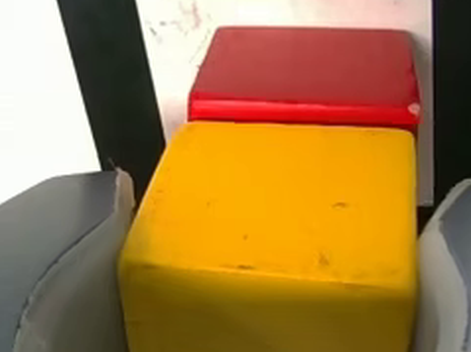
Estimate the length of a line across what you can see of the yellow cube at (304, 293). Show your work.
Actual size ≈ 4.0 cm
Opposite edges: (120, 287), (417, 297)
Size in pixels = √((417 - 120)² + (297 - 287)²) = 297 px
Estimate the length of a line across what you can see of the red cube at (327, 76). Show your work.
Actual size ≈ 4.0 cm
Opposite edges: (197, 71), (418, 80)
Size in pixels = √((418 - 197)² + (80 - 71)²) = 221 px
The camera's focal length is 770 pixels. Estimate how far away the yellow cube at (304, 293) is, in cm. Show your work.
Distance from the camera = focal length × actual size / size in pixels = 770 × 4.0 / 297 = 10.4 cm
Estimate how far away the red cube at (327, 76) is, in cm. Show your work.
Distance from the camera = focal length × actual size / size in pixels = 770 × 4.0 / 221 = 13.9 cm
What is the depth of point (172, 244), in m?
0.109
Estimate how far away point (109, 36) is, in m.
0.176
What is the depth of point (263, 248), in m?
0.107
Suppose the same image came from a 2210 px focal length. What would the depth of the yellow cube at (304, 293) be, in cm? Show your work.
Distance from the camera = focal length × actual size / size in pixels = 2210 × 4.0 / 297 = 29.8 cm
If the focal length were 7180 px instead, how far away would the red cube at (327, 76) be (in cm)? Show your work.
Distance from the camera = focal length × actual size / size in pixels = 7180 × 4.0 / 221 = 130.0 cm
